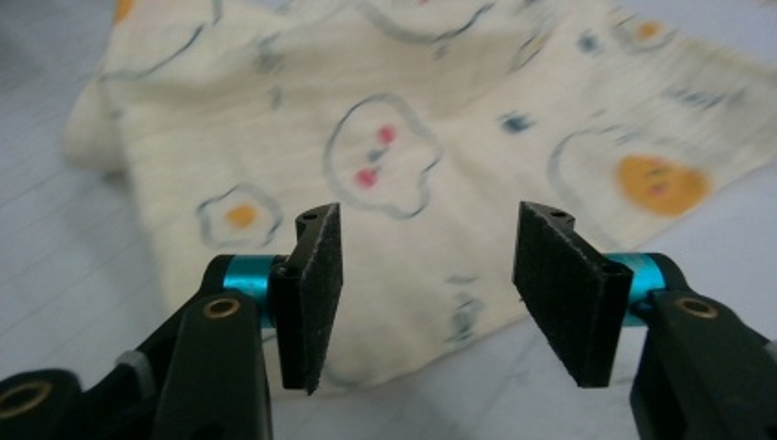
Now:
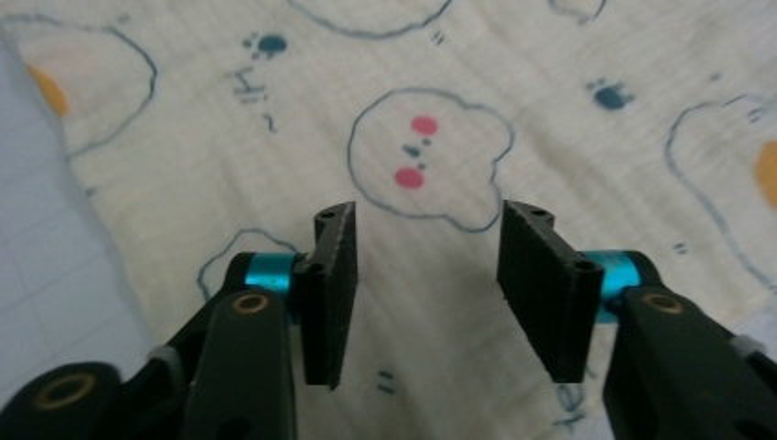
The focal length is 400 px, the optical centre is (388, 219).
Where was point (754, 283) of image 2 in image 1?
hidden
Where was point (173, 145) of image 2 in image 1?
[65, 337]
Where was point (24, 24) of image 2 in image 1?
out of view
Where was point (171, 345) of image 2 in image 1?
on the gripper
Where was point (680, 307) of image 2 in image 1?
on the gripper
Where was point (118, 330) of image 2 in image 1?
out of view
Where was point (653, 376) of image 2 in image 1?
on the gripper
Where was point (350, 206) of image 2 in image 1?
on the gripper
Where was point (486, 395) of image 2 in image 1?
out of view
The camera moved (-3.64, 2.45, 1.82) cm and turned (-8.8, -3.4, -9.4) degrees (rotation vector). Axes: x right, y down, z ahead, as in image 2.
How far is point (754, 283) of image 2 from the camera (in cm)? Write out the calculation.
In image 1: hidden, so can't triangulate
Depth by eye ≈ 11.2 cm
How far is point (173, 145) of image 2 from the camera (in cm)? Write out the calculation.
In image 1: (65, 337)
Lens distortion: small
Without the rotation = (65, 337) rotated by (8.8, 3.4, 9.4) degrees = (100, 221)
Parallax in y = 221 - 145 = 76 px
Pixels from centre = 221 - 219 = 2 px
Depth = (focal length × move down - pixels from centre × move ahead) / parallax = (400 × 2.45 - 2 × 1.82) / 76 = (980 - 3.64) / 76 = 976.36 / 76 = 12.8 cm
